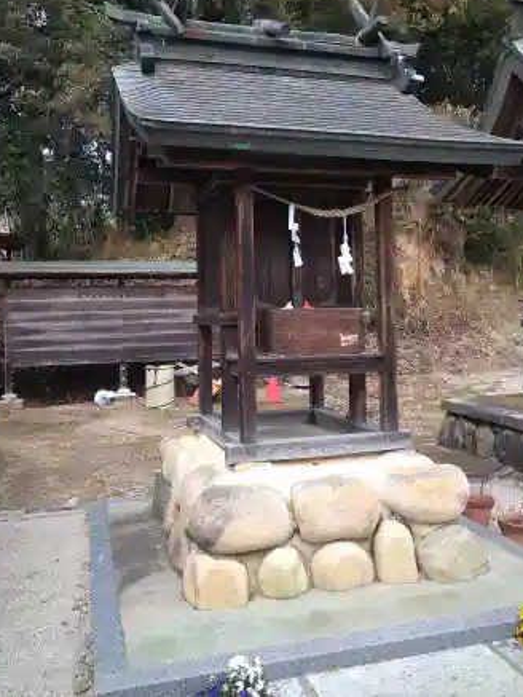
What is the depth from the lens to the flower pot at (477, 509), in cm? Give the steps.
Edge pixels: (488, 494), (479, 524)
Actual size across the line of sight ≈ 28.0 cm
Size in pixels = √((488 - 479)² + (524 - 494)²) = 31 px
Focal length ≈ 630 px
Distance from the camera = focal length · actual size / size in pixels = 630 · 28.0 / 31 = 569.0 cm
